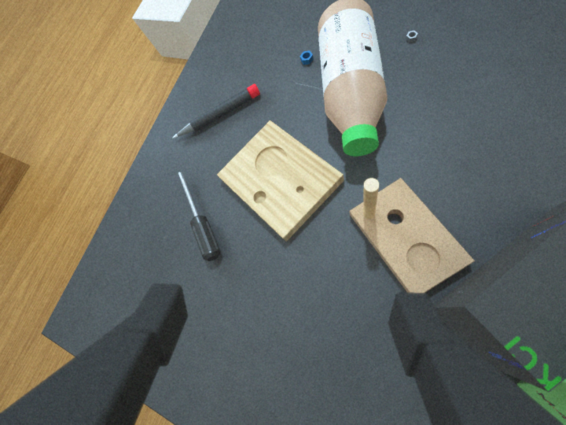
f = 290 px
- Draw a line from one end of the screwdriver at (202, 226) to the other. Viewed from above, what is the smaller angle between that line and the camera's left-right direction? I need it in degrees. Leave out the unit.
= 63
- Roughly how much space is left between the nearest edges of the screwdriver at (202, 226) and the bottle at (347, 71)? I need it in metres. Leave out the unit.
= 0.146
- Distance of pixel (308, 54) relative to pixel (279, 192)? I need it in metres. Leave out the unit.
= 0.174
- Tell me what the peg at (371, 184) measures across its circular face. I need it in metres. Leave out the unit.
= 0.010
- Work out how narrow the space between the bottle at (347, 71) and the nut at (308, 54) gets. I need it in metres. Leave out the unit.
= 0.015
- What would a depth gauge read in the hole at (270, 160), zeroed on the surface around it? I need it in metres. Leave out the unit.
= 0.003
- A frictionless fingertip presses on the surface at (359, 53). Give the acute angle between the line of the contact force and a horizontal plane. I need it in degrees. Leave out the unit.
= 74
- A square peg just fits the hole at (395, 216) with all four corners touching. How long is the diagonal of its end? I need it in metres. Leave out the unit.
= 0.013
